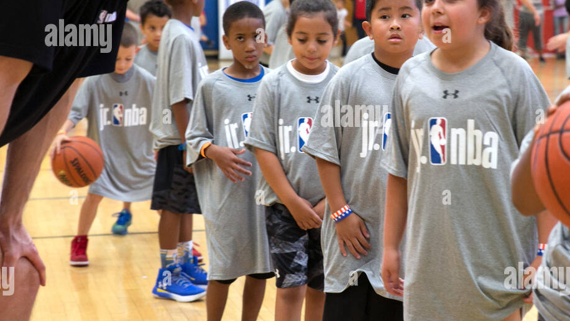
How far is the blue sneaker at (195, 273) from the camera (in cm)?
482.4
